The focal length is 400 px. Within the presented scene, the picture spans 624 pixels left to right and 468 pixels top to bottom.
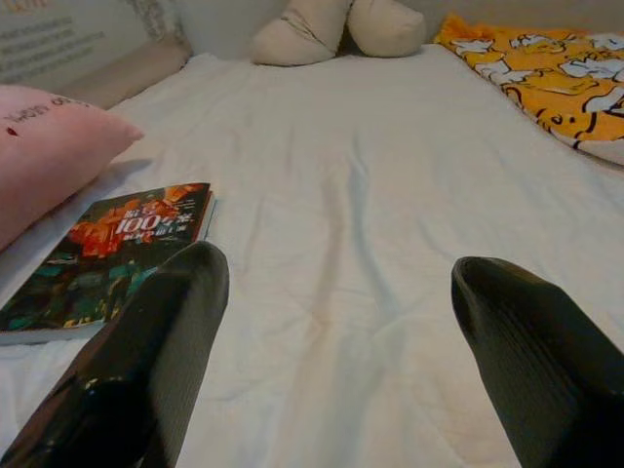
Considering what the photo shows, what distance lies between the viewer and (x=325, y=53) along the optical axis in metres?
1.06

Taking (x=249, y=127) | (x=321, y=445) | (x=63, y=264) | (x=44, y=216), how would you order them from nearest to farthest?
(x=321, y=445)
(x=63, y=264)
(x=44, y=216)
(x=249, y=127)

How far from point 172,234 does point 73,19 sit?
2.303ft

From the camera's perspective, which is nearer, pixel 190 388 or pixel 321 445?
pixel 190 388

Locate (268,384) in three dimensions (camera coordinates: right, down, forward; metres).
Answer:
(-0.027, 0.102, 0.258)

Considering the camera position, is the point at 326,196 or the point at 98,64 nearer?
the point at 326,196

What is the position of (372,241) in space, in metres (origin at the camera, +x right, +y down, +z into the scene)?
(0.060, 0.013, 0.377)

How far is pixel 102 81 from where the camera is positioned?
860 mm

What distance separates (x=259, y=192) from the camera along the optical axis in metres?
0.47

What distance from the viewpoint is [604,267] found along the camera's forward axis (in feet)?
1.07

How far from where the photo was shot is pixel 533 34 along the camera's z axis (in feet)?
3.49

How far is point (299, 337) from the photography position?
0.29 meters

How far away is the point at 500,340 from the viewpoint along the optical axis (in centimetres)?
7.7

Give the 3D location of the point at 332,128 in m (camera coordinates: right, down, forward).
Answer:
(0.037, -0.161, 0.638)

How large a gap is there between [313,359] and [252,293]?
8.5 centimetres

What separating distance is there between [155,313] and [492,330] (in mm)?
65

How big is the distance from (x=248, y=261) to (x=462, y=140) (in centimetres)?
37.5

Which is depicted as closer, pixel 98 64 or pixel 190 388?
pixel 190 388

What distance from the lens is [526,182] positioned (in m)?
0.45

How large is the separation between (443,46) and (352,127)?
65.3cm

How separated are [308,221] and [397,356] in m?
0.18

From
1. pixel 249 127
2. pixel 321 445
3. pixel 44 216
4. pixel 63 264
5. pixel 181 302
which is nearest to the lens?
pixel 181 302

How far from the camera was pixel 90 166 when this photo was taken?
0.46 m
